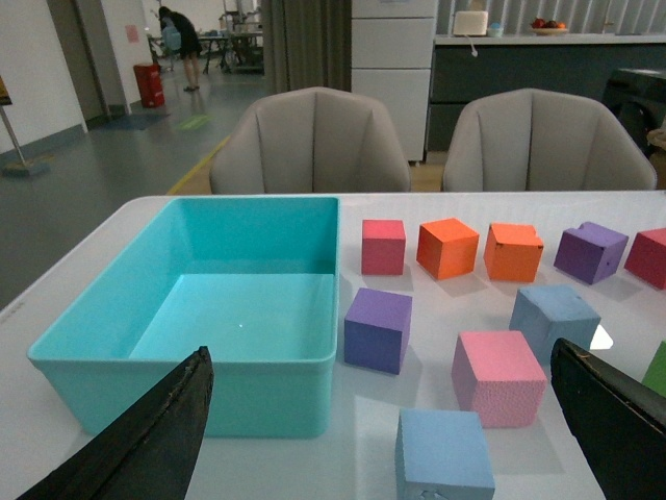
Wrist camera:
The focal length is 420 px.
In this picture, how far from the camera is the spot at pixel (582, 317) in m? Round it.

About 0.41 metres

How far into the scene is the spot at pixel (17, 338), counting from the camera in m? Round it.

About 0.49 metres

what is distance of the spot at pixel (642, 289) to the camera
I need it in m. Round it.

About 0.56 metres

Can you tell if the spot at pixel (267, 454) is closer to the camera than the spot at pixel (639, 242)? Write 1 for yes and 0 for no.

1

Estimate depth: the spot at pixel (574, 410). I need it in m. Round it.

About 0.09 metres

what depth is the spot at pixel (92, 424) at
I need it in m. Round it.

About 0.35 metres

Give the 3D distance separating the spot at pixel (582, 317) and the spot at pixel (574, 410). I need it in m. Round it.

About 0.37 metres

